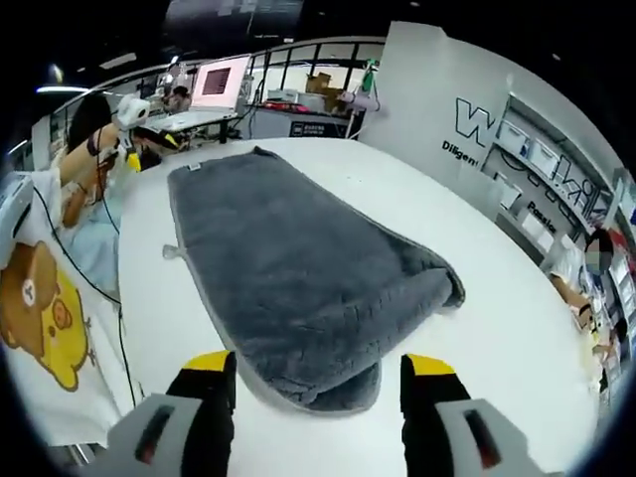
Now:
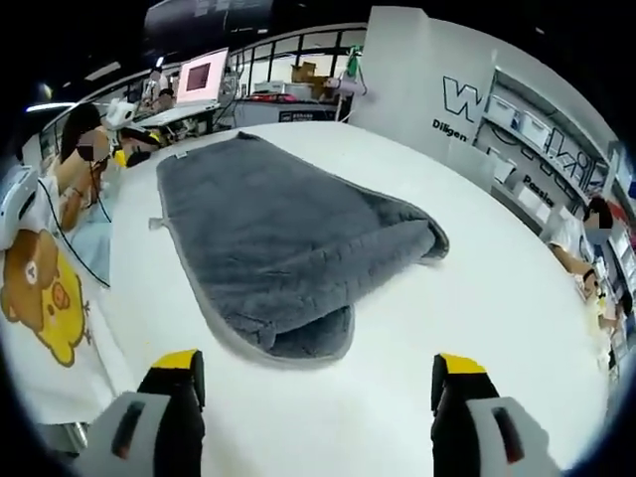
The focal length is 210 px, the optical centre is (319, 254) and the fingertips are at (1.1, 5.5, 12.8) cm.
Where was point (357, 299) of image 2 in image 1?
[385, 354]
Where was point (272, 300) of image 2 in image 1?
[312, 361]
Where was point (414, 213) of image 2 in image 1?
[435, 261]
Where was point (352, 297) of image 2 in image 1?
[382, 353]
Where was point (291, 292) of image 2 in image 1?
[329, 352]
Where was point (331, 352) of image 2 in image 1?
[362, 404]
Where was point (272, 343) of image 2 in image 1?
[312, 400]
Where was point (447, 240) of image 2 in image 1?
[463, 291]
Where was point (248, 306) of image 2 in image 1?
[291, 368]
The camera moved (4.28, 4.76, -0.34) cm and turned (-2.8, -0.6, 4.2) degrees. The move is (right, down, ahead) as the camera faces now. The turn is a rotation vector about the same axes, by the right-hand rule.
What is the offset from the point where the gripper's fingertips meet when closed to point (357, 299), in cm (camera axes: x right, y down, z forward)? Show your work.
Same point in image 1: (385, 354)
Lens distortion: too large to triangulate
Estimated depth ≈ 21.0 cm
Right of the camera = (x - centre x) · depth / focal length = (357 - 319) · 21.0 / 210 = 3.8 cm
Down from the camera = (y - centre y) · depth / focal length = (299 - 254) · 21.0 / 210 = 4.5 cm
Offset = (right, down, depth) - fingertips = (3.8, 4.5, 21.0) - (1.1, 5.5, 12.8) = (2.7, -1.0, 8.2) cm
Between the fingers? no
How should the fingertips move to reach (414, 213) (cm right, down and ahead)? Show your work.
Same point in image 1: (435, 261)
Lens distortion: too large to triangulate
Estimated depth ≈ 31.0 cm
Right of the camera ≈ 15.4 cm
Down from the camera ≈ -6.7 cm
Offset = (right, down, depth) - fingertips = (15.4, -6.7, 31.0) - (1.1, 5.5, 12.8) = (14.3, -12.2, 18.2) cm
Between the fingers? no
